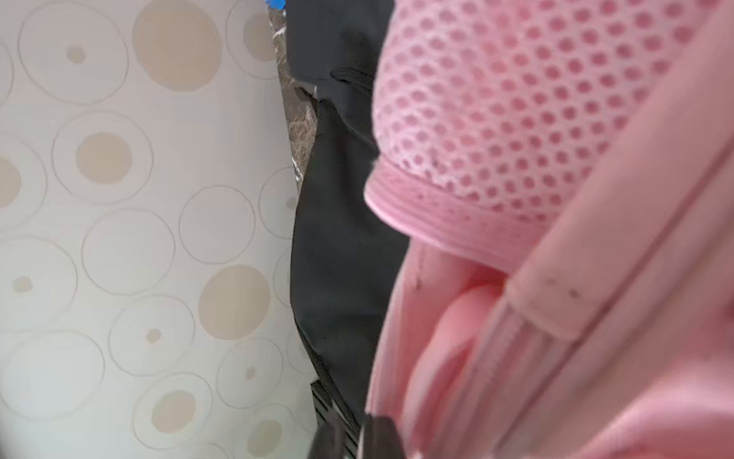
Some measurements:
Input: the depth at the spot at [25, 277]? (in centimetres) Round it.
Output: 48
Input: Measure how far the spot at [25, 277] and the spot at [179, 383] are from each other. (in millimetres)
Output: 235
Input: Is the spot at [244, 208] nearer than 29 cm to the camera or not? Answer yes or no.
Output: no
